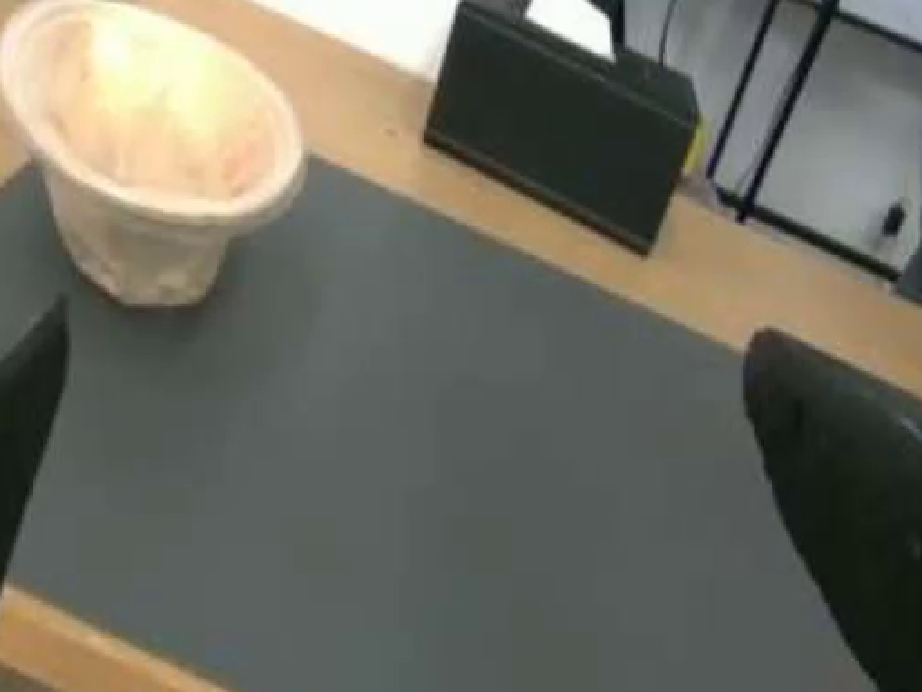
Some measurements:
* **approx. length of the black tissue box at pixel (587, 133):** 18.8 cm
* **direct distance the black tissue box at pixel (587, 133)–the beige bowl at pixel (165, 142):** 33.5 cm
